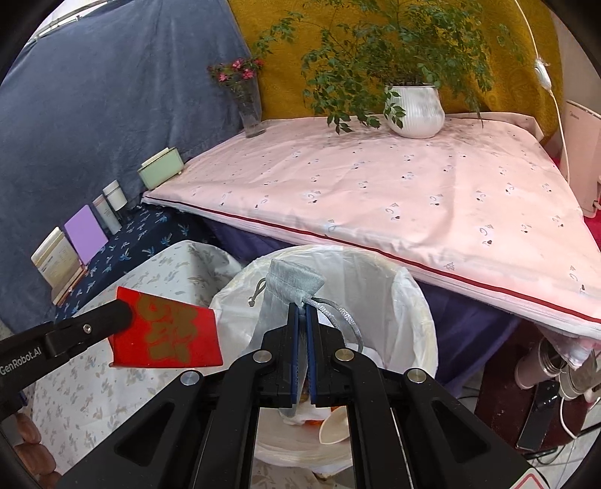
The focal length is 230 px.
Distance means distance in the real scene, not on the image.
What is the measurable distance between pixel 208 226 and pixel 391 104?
0.75 metres

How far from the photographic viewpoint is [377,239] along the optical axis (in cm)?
25.2

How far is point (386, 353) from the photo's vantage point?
29.3 cm

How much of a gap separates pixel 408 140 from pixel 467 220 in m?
0.34

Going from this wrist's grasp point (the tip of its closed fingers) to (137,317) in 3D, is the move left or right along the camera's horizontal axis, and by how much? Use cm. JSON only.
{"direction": "left", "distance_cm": 10.9}

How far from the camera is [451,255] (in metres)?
0.20

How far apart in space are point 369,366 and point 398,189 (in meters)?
0.31

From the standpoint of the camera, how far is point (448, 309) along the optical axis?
1.472 feet

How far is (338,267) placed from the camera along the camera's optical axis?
30.3 centimetres

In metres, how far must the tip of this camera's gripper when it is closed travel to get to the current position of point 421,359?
0.11

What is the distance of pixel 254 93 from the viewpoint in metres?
0.90

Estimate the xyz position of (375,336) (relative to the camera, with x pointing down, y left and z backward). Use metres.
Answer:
(0.124, -0.110, -0.321)

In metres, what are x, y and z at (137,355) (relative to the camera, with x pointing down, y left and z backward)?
(0.063, 0.102, -0.107)

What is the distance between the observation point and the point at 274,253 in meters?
0.31

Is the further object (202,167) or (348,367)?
(202,167)

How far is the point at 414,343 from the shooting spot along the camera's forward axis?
0.584 feet

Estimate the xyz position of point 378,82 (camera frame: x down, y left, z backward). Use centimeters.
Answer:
(-44.9, -20.1, -46.8)

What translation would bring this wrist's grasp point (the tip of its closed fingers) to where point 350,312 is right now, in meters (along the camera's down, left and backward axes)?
(0.055, -0.073, -0.217)

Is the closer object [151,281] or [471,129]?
[151,281]

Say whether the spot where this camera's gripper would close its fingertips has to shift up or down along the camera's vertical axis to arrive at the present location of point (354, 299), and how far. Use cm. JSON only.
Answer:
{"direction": "down", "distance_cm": 3.0}

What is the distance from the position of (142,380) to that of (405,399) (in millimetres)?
309

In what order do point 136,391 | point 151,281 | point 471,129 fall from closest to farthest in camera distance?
point 136,391 → point 151,281 → point 471,129

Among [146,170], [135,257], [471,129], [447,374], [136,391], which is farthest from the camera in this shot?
[146,170]

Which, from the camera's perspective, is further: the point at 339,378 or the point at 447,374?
the point at 447,374

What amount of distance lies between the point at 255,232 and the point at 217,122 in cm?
96.6

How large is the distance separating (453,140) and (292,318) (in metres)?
0.58

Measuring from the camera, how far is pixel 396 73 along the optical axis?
44.5 cm
